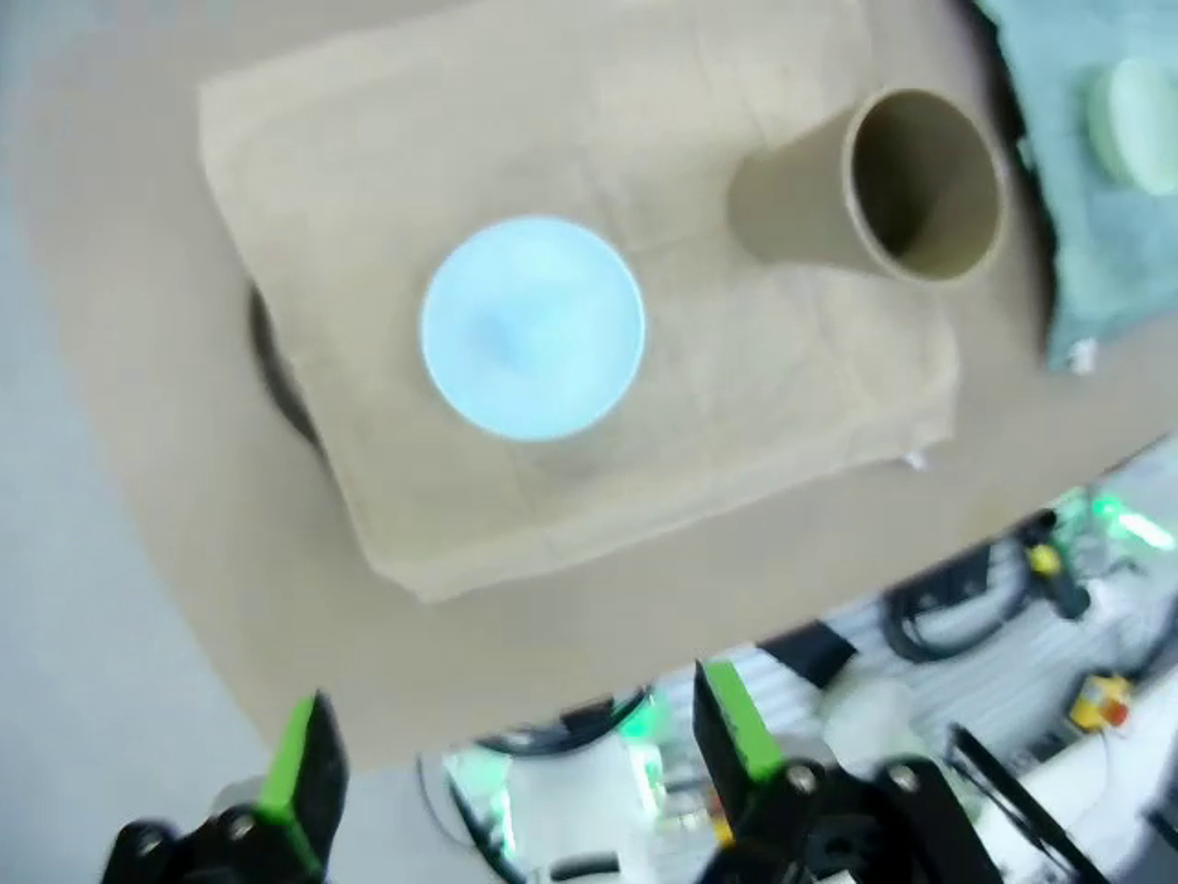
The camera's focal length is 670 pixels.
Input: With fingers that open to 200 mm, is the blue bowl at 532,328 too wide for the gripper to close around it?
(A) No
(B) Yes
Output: (A)
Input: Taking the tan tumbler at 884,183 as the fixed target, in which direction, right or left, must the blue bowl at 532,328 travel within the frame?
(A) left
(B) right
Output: (B)
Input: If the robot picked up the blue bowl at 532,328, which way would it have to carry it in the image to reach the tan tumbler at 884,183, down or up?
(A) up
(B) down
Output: (A)
